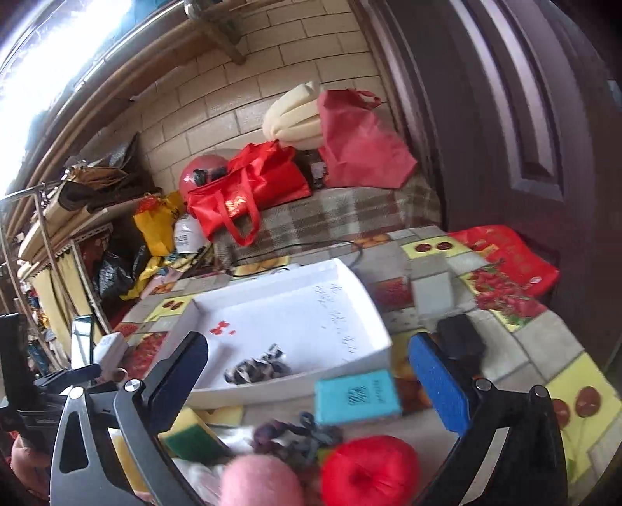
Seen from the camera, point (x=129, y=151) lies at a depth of 34 inches.
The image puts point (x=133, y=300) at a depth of 39 inches.
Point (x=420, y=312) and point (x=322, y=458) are 9 inches apart.
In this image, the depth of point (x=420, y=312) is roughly 11 inches.
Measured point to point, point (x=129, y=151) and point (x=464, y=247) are 55 inches apart.
